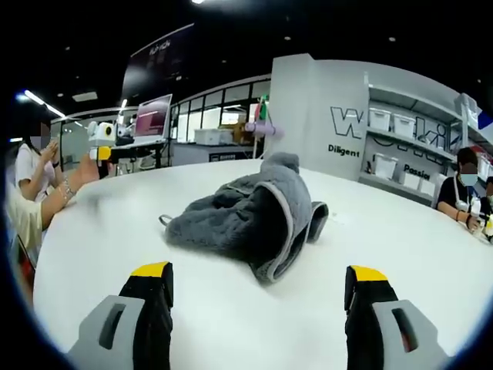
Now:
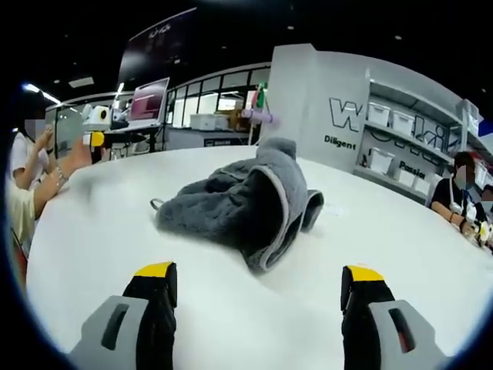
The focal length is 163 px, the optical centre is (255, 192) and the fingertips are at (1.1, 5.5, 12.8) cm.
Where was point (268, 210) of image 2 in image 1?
[273, 224]
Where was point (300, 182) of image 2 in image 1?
[303, 195]
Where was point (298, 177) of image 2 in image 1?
[302, 191]
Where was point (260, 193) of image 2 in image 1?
[265, 208]
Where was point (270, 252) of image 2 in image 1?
[277, 264]
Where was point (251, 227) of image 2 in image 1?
[258, 241]
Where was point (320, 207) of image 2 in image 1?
[325, 218]
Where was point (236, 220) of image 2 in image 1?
[244, 234]
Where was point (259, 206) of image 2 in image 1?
[265, 221]
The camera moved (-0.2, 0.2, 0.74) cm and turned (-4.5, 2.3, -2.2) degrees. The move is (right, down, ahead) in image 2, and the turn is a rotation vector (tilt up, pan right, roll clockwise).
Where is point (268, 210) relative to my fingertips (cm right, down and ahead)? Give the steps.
In image 1: (273, 224)
Lens distortion: small
Corrected for the turn = (273, 224) rotated by (4.5, -2.3, 2.2) degrees = (265, 211)
Disparity in x = 265 - 268 = -3 px, too small to triangulate
Depth: about 18.5 cm
Right of the camera = (x - centre x) * depth / focal length = (268 - 255) * 18.5 / 163 = 1.5 cm
Down from the camera = (y - centre y) * depth / focal length = (210 - 192) * 18.5 / 163 = 2.0 cm
From the fingertips = (right, down, depth) - fingertips = (1.5, 2.0, 18.5) - (1.1, 5.5, 12.8) = (0.4, -3.5, 5.7) cm
Would the fingertips close on that exact spot? no
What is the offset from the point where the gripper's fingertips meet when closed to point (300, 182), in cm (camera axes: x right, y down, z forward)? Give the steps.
In image 1: (303, 195)
Lens distortion: small
Corrected for the turn = (303, 195) rotated by (4.5, -2.3, 2.2) degrees = (296, 184)
Disparity in x = 296 - 300 = -4 px, too small to triangulate
Depth: about 18.2 cm
Right of the camera = (x - centre x) * depth / focal length = (300 - 255) * 18.2 / 163 = 5.0 cm
Down from the camera = (y - centre y) * depth / focal length = (182 - 192) * 18.2 / 163 = -1.1 cm
From the fingertips = (right, down, depth) - fingertips = (5.0, -1.1, 18.2) - (1.1, 5.5, 12.8) = (3.9, -6.6, 5.4) cm
Would the fingertips close on that exact spot? no
